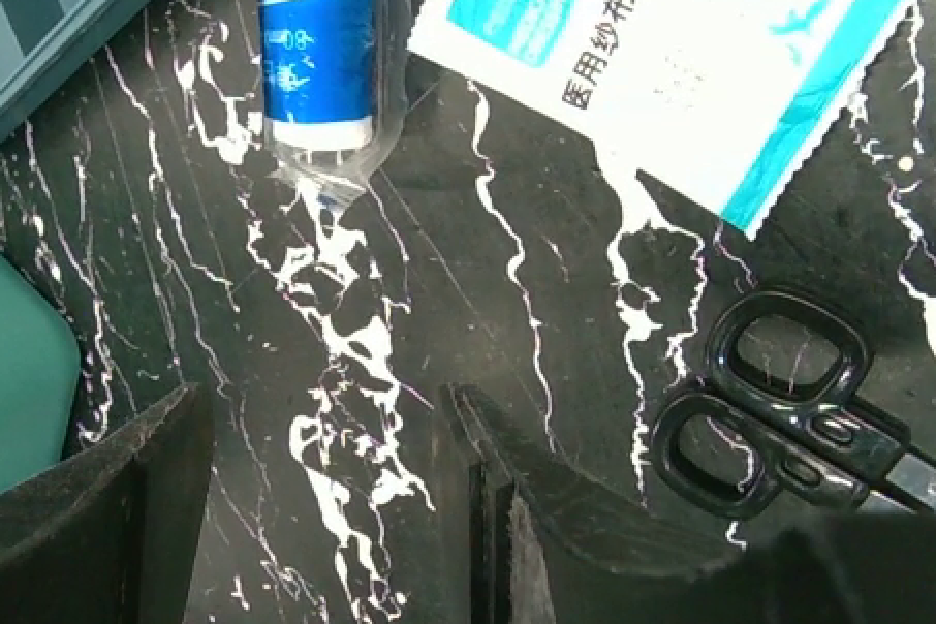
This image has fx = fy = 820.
Q: you're the gripper. is the scissors less than 20 cm from your fingertips?
[1] Yes
[2] No
A: [1]
Q: Along the gripper's forward direction, how far do the fingertips have left to the white-and-teal dressing packet?
[1] 35 cm
[2] 8 cm
[3] 75 cm
[4] 16 cm
A: [2]
Q: Which side would I find the white-and-teal dressing packet on relative to my fingers, left or right?
[1] right
[2] left
A: [1]
